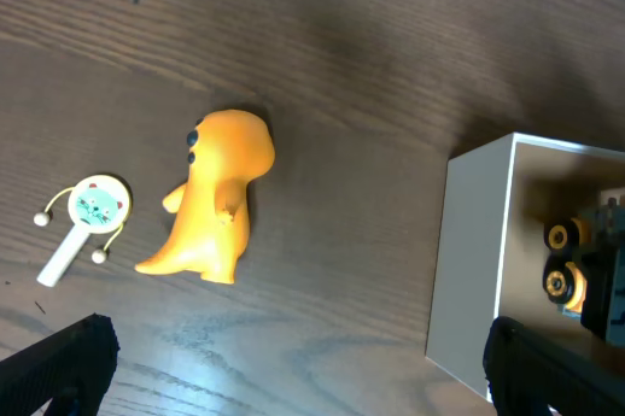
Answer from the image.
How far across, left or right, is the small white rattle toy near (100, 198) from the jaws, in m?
Left 0.168 metres.
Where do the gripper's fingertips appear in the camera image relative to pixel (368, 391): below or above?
Above.
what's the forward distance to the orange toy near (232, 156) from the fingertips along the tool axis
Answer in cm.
Approx. 21.1 centimetres.
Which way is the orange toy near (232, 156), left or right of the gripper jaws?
Left.
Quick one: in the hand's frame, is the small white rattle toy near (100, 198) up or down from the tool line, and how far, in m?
Down 0.075 metres.
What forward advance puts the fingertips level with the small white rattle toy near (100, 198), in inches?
Approx. 9.1 inches.
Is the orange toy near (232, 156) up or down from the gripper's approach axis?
Down.
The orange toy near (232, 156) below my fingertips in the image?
No.
